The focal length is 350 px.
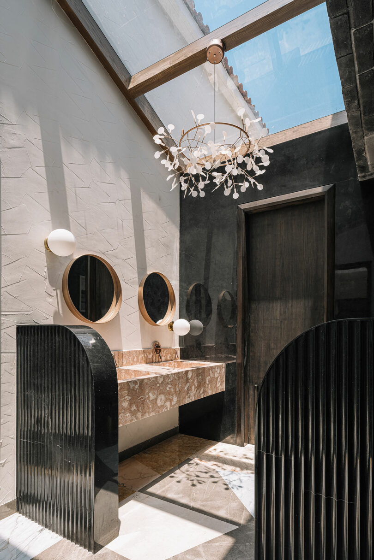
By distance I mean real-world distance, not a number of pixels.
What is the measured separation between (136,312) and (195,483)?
148 centimetres

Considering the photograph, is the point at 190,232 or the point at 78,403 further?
the point at 190,232

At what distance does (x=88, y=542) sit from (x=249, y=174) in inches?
122

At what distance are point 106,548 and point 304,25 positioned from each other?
361 cm

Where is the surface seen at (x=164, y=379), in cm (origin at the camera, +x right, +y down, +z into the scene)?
(-17, 74, 260)

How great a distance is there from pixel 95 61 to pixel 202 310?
2.46 m

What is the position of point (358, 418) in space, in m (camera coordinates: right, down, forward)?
(0.60, 0.48, 1.22)

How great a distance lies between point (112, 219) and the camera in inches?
120

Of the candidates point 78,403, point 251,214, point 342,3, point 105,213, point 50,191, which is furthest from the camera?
point 251,214

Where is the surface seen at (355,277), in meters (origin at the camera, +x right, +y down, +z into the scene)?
(1.32, -0.02, 2.74)

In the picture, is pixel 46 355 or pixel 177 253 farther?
pixel 177 253

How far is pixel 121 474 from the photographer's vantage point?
2.78 m

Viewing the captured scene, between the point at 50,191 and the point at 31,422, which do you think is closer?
the point at 31,422

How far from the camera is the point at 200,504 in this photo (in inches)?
92.4

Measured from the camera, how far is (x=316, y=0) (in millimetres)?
2365

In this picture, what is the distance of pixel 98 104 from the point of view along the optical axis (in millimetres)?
2953

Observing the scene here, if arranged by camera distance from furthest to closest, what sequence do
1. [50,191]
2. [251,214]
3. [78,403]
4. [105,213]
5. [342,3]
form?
[251,214] > [105,213] > [50,191] > [78,403] > [342,3]

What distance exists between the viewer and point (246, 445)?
3365 millimetres

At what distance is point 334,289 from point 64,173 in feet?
7.60

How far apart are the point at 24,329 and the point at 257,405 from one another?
5.01 ft

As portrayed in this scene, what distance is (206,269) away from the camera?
12.1ft

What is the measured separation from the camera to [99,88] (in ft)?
9.73

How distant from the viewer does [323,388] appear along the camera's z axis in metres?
1.29
